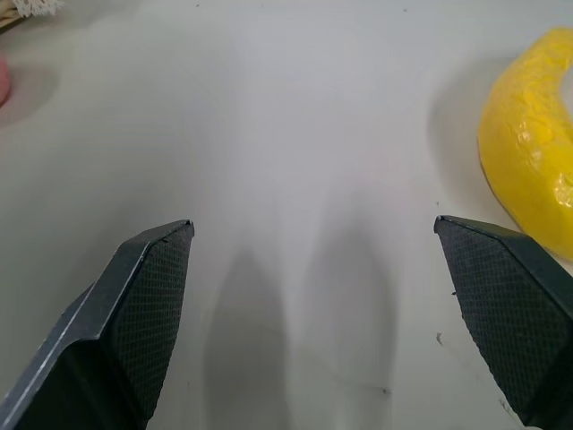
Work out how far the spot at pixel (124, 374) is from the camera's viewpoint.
Maybe 60 mm.
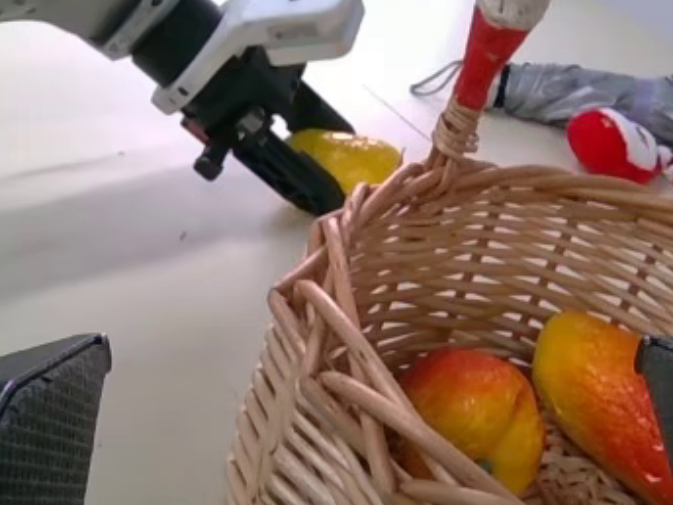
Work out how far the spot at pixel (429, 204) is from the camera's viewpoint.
Maybe 262 mm.
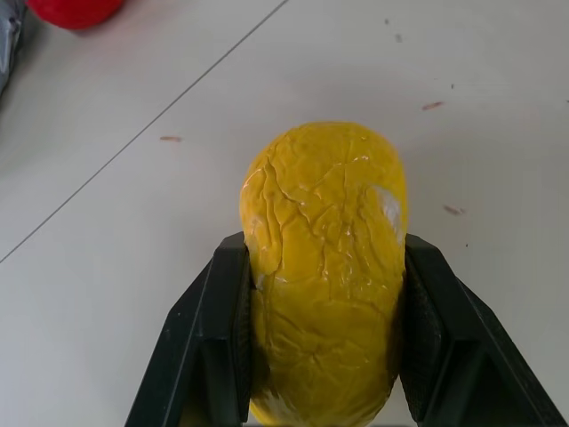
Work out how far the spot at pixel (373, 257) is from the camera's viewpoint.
Maybe 69 mm.
